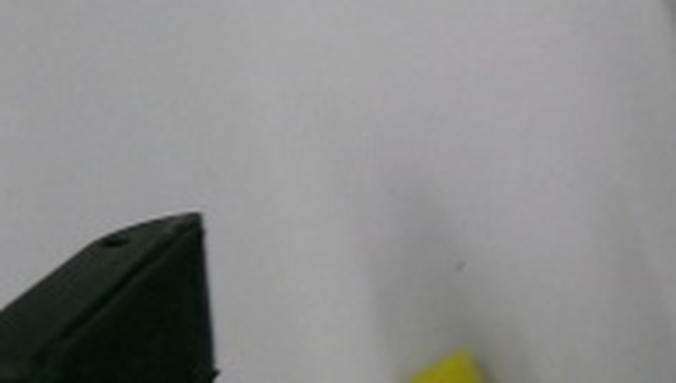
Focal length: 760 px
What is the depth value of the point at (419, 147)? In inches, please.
~6.2 inches
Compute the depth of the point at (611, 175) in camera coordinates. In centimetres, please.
~14.6 centimetres
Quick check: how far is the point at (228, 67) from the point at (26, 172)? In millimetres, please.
~48 millimetres
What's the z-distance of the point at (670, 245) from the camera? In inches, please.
~5.5 inches
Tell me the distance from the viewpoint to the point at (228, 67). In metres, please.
~0.172 metres
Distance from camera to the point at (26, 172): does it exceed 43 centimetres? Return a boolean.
false
